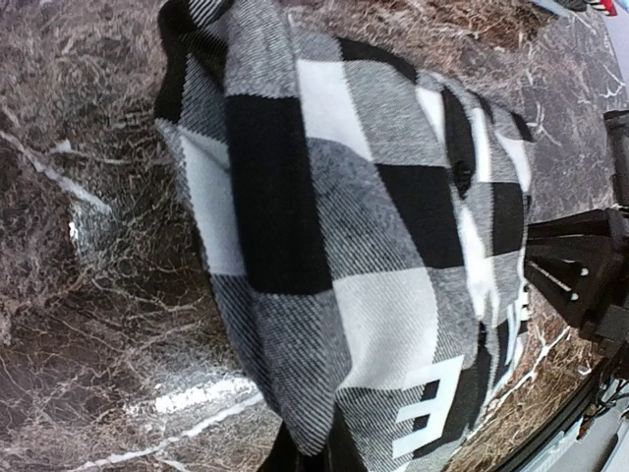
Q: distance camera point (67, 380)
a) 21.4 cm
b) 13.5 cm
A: b)
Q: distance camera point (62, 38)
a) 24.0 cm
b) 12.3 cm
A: b)
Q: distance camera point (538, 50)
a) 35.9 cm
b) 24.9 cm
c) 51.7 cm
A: b)
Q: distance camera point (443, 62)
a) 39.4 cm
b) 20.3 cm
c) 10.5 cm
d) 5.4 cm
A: b)
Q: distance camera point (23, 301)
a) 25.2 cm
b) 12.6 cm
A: b)
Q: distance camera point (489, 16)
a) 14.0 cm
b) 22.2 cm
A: b)
